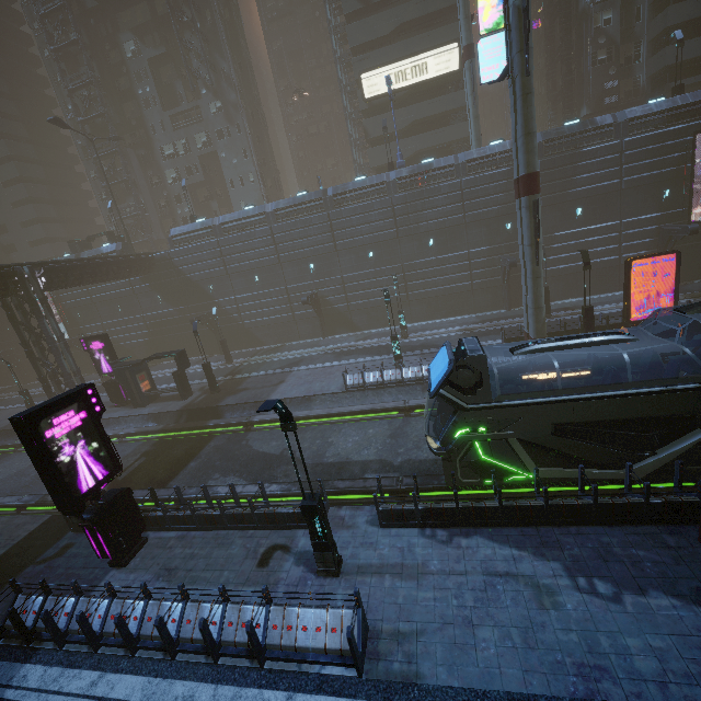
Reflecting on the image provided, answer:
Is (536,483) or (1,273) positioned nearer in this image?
(536,483)

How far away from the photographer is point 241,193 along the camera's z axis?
47.9 metres

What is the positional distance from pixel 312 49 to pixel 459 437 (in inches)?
3006

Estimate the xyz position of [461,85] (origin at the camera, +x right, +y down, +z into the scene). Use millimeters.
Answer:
(12182, -28985, 38406)

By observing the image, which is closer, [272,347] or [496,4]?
[496,4]

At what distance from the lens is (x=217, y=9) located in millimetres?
42688

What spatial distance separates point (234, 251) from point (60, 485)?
29345 millimetres

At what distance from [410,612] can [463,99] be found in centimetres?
4560

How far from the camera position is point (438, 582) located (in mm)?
9055

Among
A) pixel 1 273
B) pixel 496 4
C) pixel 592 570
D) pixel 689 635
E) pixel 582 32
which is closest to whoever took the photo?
pixel 689 635

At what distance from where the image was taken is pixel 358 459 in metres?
16.8

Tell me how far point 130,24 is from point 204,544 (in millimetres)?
61462

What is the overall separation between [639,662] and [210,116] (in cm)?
5813

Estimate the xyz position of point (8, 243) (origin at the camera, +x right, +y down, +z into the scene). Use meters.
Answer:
(-56.37, -17.59, 57.72)

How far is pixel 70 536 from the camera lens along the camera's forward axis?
14.0 metres

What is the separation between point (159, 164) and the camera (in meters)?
48.8

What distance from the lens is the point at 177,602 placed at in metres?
8.91

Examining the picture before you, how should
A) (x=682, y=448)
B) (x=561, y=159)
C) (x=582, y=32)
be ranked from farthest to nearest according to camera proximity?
(x=582, y=32)
(x=561, y=159)
(x=682, y=448)

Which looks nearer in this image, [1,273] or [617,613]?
[617,613]

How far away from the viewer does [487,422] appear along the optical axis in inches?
424

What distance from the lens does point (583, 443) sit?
10422 millimetres

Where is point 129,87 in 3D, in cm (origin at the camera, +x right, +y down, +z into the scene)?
(-2906, -3469, 4616)

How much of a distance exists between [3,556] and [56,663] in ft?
24.2
